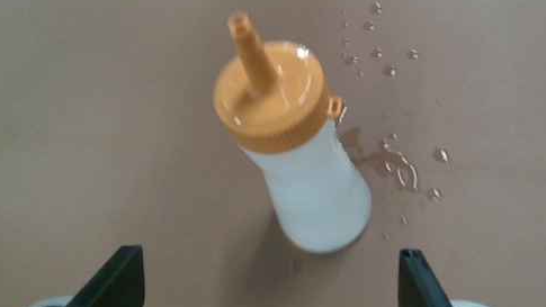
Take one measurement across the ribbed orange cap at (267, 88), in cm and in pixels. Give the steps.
Actual span ≈ 5.5 cm
Edge pixels: (235, 44), (307, 141)
Span in the image = √((307 − 235)² + (141 − 44)²) = 121 px
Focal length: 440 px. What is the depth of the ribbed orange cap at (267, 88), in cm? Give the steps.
Depth = focal length × actual span / span in the image = 440 × 5.5 / 121 = 20.0 cm
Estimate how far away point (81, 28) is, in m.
0.512
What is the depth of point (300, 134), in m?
0.195
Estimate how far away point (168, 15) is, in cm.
49.3
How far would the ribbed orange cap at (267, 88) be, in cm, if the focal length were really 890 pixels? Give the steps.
Depth = focal length × actual span / span in the image = 890 × 5.5 / 121 = 40.5 cm
